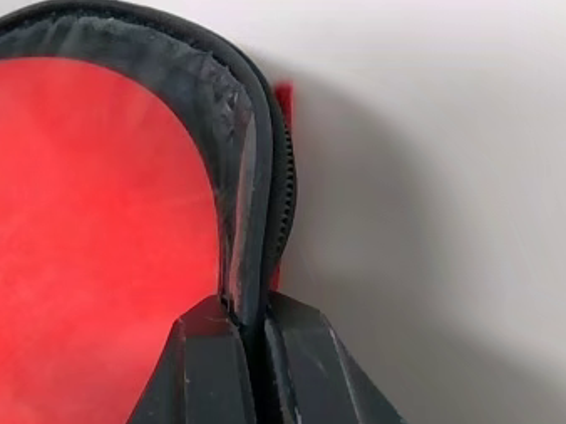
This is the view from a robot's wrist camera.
Q: Which object lies further away from the lens, the point at x=253, y=134 or the point at x=511, y=191?
A: point at x=511, y=191
Q: Which object lies further away from the lens, the point at x=76, y=123 or the point at x=215, y=213?
A: point at x=76, y=123
Q: Which object lies further away from the lens, the point at x=536, y=329 or the point at x=188, y=336?
A: point at x=536, y=329
Q: Range to the point at x=118, y=230? Report lengths in centimeters. Number only.
A: 12.0
Q: Please determine how far apart the point at x=215, y=213 and the point at x=188, y=336 are. Report lengths in centimeters. Number only.
A: 3.9
Q: Report the point-to-point distance between the point at x=253, y=134 and the point at x=511, y=191. Report lengths in centimeters. Number only.
A: 5.4
Q: Distance, the point at x=536, y=329 to the point at x=76, y=123? Report lengths in centimeters. Number only.
A: 9.4
